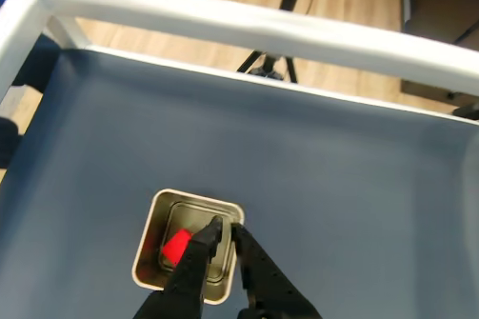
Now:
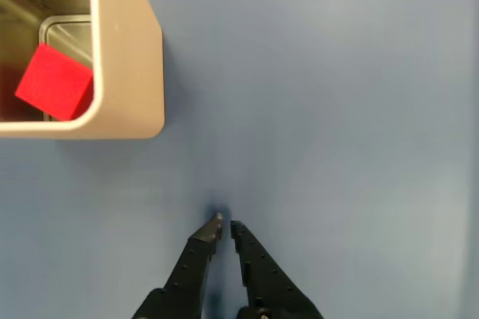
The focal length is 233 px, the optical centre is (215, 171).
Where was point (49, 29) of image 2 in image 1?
[178, 204]
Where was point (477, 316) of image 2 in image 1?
out of view
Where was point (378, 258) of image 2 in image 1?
out of view
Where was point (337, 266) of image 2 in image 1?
out of view
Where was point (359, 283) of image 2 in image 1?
out of view
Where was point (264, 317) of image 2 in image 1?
on the gripper
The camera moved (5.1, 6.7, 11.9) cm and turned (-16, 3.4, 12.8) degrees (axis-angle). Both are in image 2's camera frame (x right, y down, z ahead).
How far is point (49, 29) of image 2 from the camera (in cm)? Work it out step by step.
In image 1: (178, 204)
Lens distortion: small
Corrected for the turn = (178, 204) rotated by (16, -3.4, -12.8) degrees = (165, 148)
Parallax in y = 148 − 29 = 119 px
Pixels from centre = 148 − 171 = -23 px
Depth = (focal length × move down − pixels from centre × move ahead) ÷ parallax = (233 × 6.7 − (-23) × 11.9) ÷ 119 = (1561.1 − (-273.7)) ÷ 119 = 1834.8 ÷ 119 = 15.4 cm
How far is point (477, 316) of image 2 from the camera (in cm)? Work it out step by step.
In image 1: out of view, so can't triangulate
Depth by eye ≈ 16.1 cm
